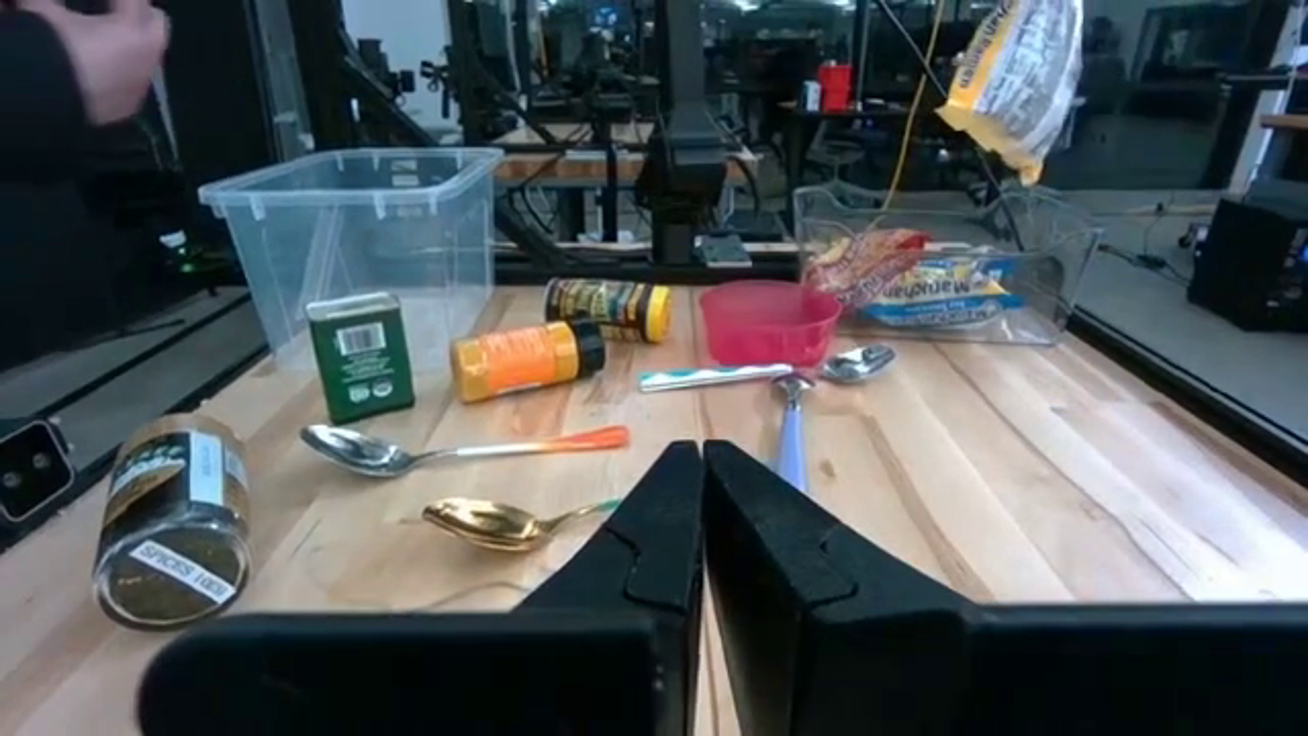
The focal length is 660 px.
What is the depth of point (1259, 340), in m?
2.928
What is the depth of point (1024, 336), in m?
0.598
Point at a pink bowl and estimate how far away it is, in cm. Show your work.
Position in the image: (757, 305)
Edge pixels: (706, 323), (834, 323)
Apparent size = 834 - 706 = 128 px
Physical size ≈ 10.8 cm
Depth = focal length · physical size / apparent size = 660 · 10.8 / 128 = 55.7 cm
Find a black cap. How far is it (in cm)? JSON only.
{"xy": [593, 350], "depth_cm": 51.8}
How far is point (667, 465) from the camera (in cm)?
9.4
